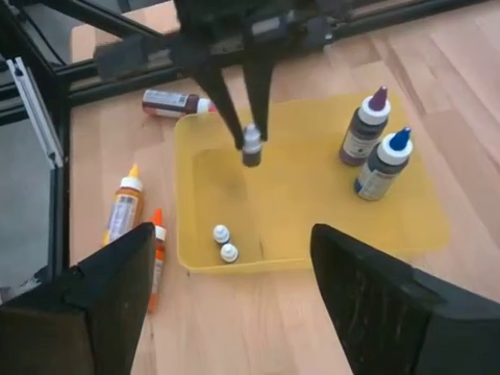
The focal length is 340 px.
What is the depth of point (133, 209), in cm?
40.5
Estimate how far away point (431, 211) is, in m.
0.376
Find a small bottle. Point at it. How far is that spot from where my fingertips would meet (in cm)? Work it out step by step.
Where the fingertips would meet: pixel (237, 243), depth ≈ 10.9 cm
Small bottle: pixel (126, 208), depth ≈ 40.3 cm
Forward = object depth - fingertip depth = 40.3 - 10.9 = 29.4 cm
Right of the fingertips ≈ -10.4 cm
Down from the fingertips ≈ 0.9 cm
Straight-line distance = sqrt(forward^2 + right^2 + down^2) = sqrt(29.4^2 + (-10.4)^2 + 0.9^2) = 31.2 cm
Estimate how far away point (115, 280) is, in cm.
6.8
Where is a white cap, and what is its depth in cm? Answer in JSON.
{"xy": [228, 251], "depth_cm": 36.6}
